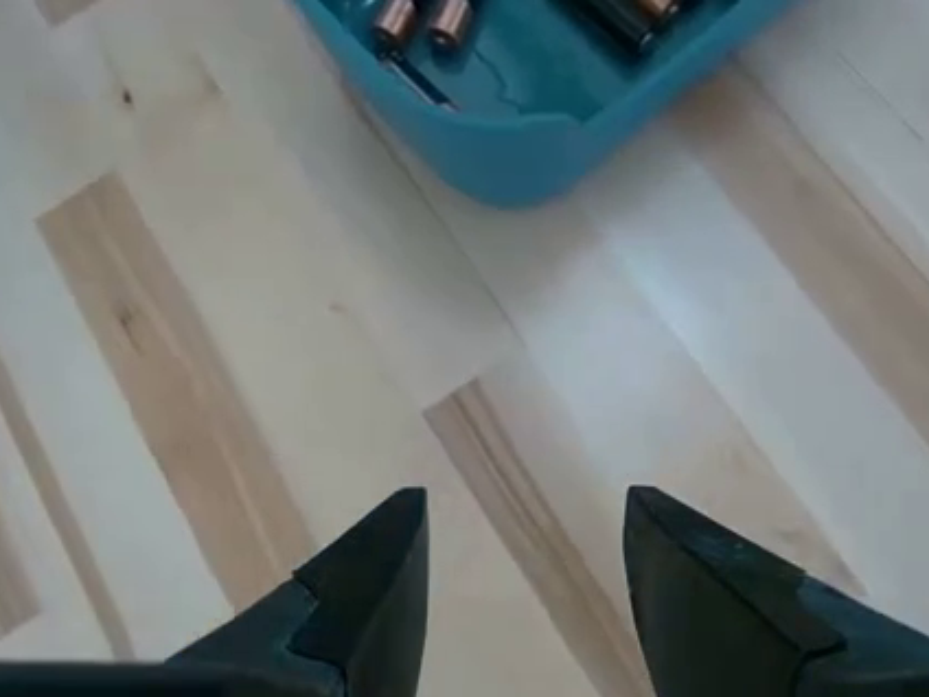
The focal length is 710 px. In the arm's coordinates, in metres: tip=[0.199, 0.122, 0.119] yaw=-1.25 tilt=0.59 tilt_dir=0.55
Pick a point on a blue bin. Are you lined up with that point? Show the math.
Blue bin: at (548, 95)
Spot straight below the gripper: (545, 541)
Gap right in the picture ≈ 0.006 m
Gap up in the picture ≈ 0.160 m
Picture right, in the arm's axes = (cos(yaw), sin(yaw)) = (cos(-1.25), sin(-1.25)) = (0.315, -0.949)
Picture up, in the arm's axes = (-sin(yaw), cos(yaw)) = (0.949, 0.315)
Move = gap right × picture right + gap up × picture up = 0.006 × (0.315, -0.949) + 0.160 × (0.949, 0.315) = (0.154, 0.045) m
Goal = tip + move = (0.199, 0.122) + (0.154, 0.045) = (0.353, 0.167) m
Length of the move = √(0.154² + 0.045²) = 0.160 m
Lined up (within 0.02 m)? 0.160 ≥ 0.02, so no
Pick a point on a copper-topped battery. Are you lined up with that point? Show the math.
Copper-topped battery: at (388, 33)
Spot straight below the gripper: (545, 541)
Gap right in the picture ≈ -0.053 m
Gap up in the picture ≈ 0.184 m
Picture right, in the arm's axes = (cos(yaw), sin(yaw)) = (cos(-1.25), sin(-1.25)) = (0.315, -0.949)
Picture up, in the arm's axes = (-sin(yaw), cos(yaw)) = (0.949, 0.315)
Move = gap right × picture right + gap up × picture up = -0.053 × (0.315, -0.949) + 0.184 × (0.949, 0.315) = (0.158, 0.108) m
Goal = tip + move = (0.199, 0.122) + (0.158, 0.108) = (0.357, 0.230) m
Length of the move = √(0.158² + 0.108²) = 0.191 m
Lined up (within 0.02 m)? 0.191 ≥ 0.02, so no
